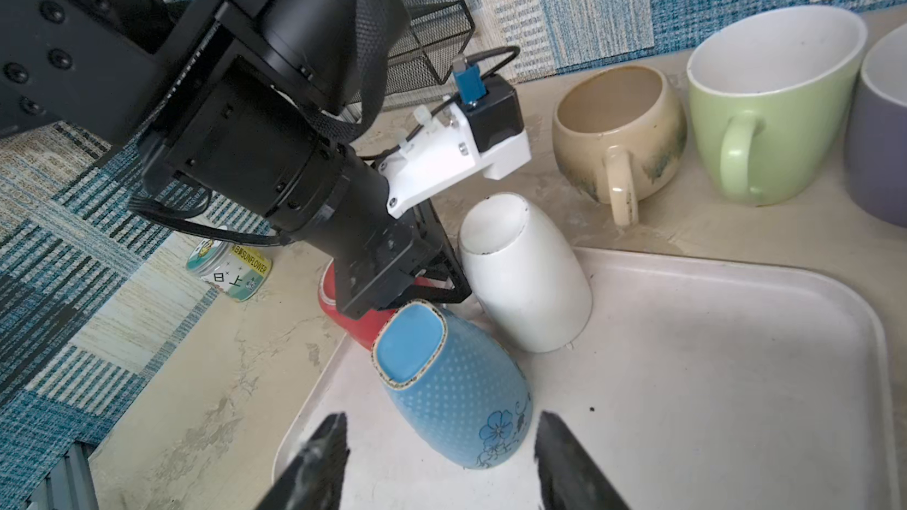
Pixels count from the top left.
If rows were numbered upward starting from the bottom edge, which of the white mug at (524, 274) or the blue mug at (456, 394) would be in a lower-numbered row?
the blue mug
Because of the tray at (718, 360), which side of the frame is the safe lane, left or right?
left
